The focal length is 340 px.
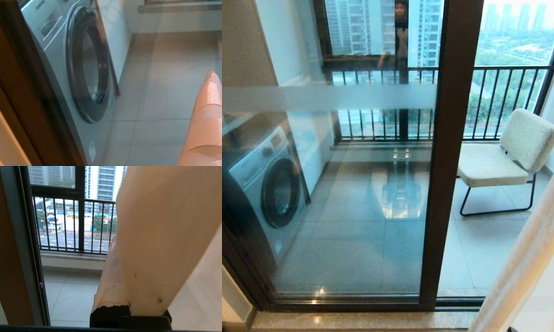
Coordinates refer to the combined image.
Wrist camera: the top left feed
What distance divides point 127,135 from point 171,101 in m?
0.178

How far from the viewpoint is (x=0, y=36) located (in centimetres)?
74.9

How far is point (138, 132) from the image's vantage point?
912 mm

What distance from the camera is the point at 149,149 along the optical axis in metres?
0.943

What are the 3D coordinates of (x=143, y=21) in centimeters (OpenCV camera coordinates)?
(6.9, -12.4, 71.2)

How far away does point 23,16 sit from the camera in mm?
768

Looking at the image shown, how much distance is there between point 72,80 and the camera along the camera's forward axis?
84.5 cm

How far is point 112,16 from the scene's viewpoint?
728mm

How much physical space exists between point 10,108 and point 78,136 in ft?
0.641

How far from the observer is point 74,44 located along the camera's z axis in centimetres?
78.3

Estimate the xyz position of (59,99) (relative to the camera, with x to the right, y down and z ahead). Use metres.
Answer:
(-0.119, 0.043, 0.878)

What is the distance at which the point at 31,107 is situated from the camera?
853 millimetres

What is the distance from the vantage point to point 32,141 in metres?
0.935

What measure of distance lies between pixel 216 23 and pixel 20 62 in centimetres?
42.2

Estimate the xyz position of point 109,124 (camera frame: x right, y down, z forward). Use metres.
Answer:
(-0.002, 0.112, 0.913)
